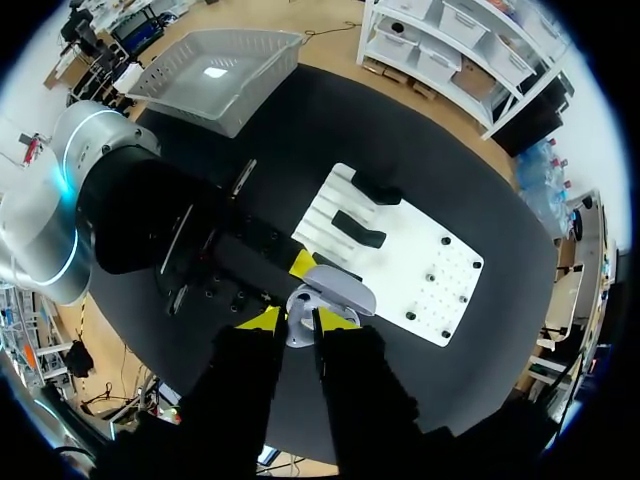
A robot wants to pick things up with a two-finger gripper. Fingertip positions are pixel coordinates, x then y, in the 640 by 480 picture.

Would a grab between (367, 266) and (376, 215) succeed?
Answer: Yes

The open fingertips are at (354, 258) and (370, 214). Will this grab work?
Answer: Yes

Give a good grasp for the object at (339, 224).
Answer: [[347, 246], [362, 218]]

